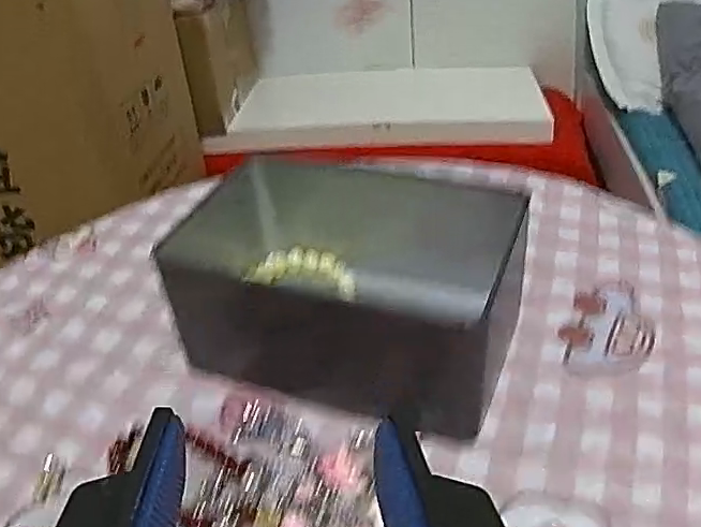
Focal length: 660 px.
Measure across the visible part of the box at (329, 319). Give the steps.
Real span ≈ 10.9 cm
Edge pixels: (316, 402), (355, 168)
Span in the image = √((355 − 316)² + (402 − 168)²) = 237 px
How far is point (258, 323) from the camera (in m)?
0.264
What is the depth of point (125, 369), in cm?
31.8
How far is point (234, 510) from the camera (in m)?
0.243
